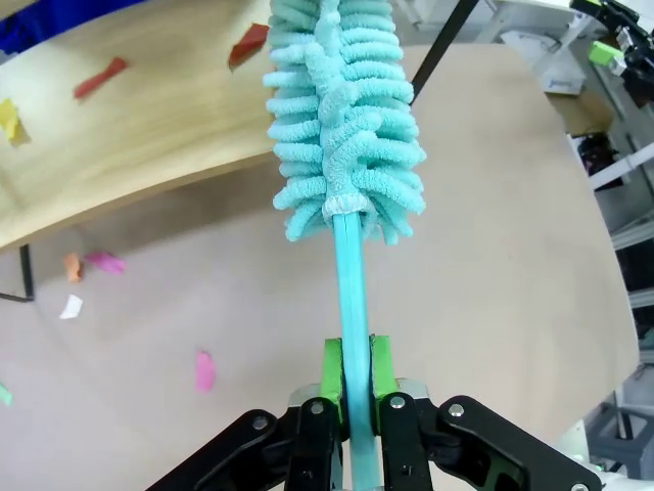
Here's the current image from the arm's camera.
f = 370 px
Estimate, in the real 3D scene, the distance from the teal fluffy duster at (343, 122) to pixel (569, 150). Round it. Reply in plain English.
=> Just about 57 cm.
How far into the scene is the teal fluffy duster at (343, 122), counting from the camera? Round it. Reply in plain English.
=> 12 cm from the camera.
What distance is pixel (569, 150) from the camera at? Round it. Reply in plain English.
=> Maybe 51 cm.
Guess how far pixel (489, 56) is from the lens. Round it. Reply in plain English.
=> Roughly 52 cm.
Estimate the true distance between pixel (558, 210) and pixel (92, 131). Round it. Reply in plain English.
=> I'd say 58 cm.
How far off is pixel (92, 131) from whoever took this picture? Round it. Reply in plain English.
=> It's roughly 23 cm from the lens.
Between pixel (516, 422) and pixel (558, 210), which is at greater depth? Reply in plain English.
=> The more distant is pixel (558, 210).
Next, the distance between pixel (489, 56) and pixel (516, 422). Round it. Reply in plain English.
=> That's roughly 56 cm.
